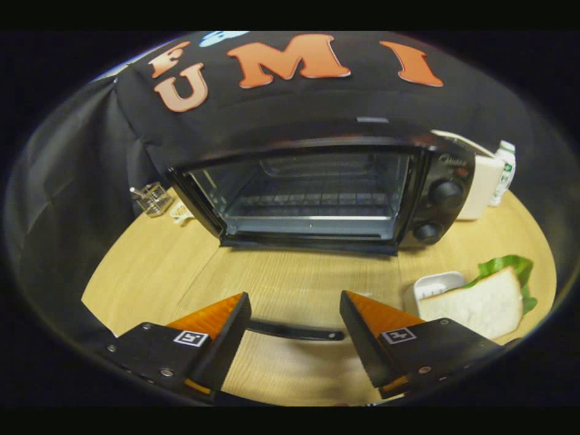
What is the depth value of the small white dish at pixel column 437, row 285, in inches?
Estimated at 7 inches.
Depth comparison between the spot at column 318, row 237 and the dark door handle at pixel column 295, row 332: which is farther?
The spot at column 318, row 237 is further.
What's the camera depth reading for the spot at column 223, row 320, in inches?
Around 4 inches.
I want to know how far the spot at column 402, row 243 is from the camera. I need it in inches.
9 inches, roughly.
